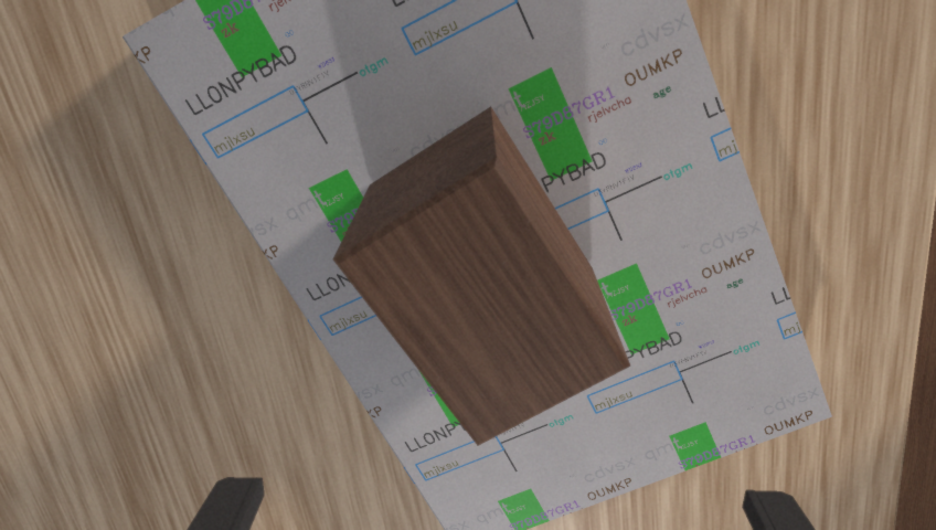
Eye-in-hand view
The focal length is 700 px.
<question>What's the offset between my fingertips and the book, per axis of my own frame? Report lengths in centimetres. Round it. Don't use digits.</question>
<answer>Right by three centimetres, up by four centimetres and forward by eleven centimetres</answer>
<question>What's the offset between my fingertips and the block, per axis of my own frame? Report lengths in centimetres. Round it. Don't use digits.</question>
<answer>Left by zero centimetres, up by three centimetres and forward by four centimetres</answer>
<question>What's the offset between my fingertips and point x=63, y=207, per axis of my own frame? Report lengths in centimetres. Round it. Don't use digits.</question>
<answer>Left by sixteen centimetres, up by one centimetre and forward by thirteen centimetres</answer>
